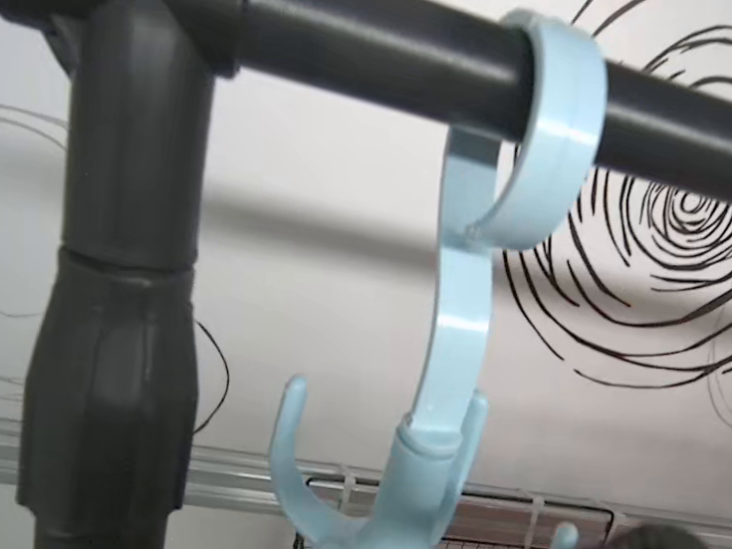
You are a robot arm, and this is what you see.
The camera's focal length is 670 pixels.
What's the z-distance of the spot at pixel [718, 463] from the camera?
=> 22.6 in
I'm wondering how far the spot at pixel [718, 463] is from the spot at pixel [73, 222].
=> 24.0 in
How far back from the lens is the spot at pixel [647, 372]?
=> 21.3 in
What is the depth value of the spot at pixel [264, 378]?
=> 19.6 in
